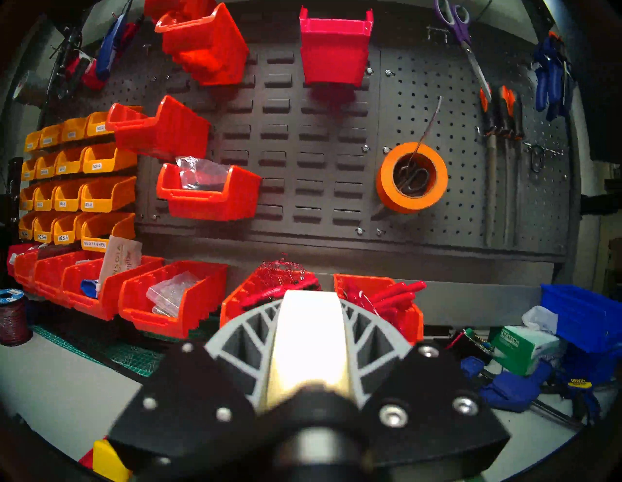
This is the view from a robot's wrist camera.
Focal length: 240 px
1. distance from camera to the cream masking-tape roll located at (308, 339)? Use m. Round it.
0.09 m
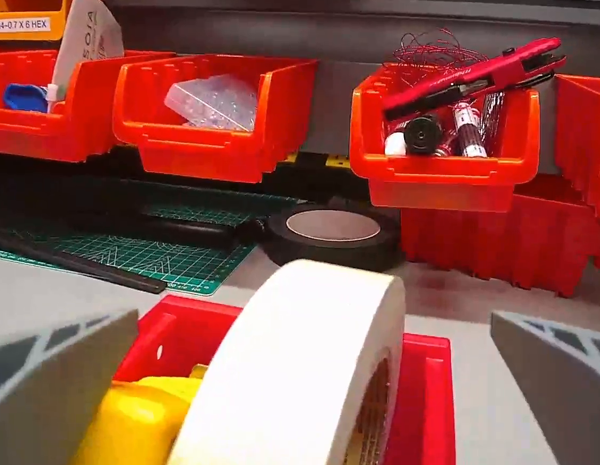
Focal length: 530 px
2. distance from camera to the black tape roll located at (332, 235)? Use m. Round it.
0.42 m
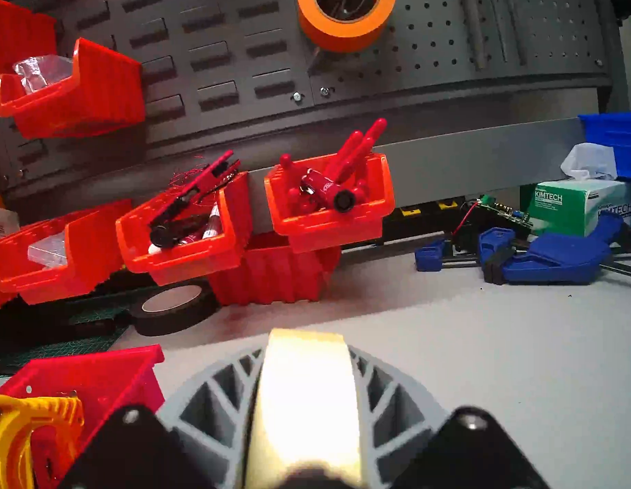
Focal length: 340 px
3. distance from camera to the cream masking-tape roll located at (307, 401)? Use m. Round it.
0.09 m
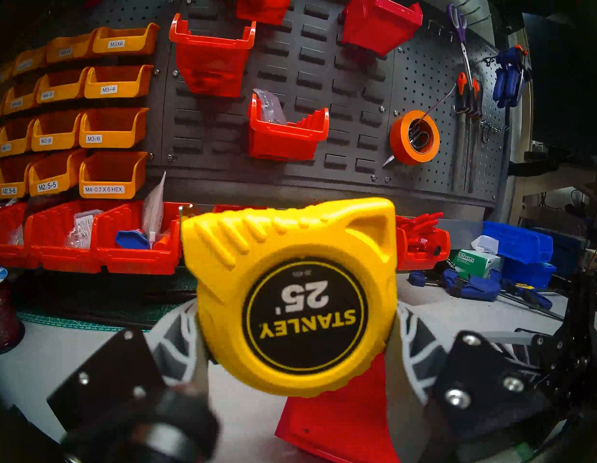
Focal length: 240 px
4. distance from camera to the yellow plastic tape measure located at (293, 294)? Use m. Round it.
0.08 m
